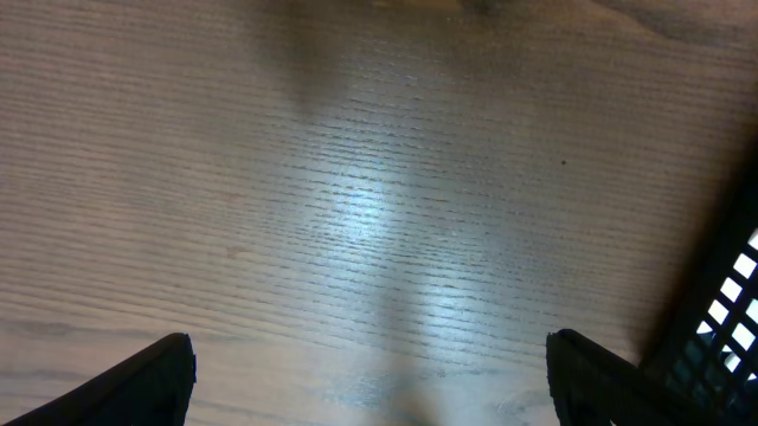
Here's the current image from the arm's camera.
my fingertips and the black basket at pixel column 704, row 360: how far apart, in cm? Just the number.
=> 18.3
